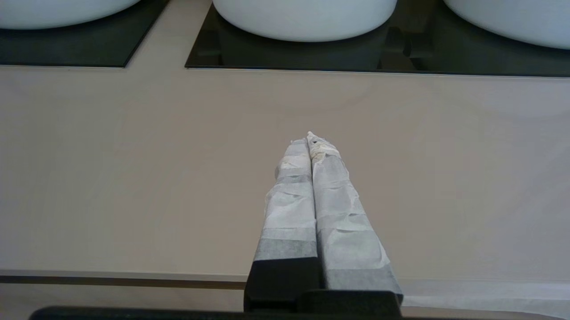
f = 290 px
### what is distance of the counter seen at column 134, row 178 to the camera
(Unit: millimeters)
Somewhere near 268 mm.

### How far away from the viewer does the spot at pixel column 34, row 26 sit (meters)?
Looks like 0.429 m.

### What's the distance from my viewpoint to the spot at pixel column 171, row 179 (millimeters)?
About 267 mm.

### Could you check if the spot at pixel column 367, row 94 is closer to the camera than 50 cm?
Yes

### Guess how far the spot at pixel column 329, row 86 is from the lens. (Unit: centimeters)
Around 34.7 cm.

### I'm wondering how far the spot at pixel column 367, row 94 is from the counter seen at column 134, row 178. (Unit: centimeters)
About 26.6 cm apart.

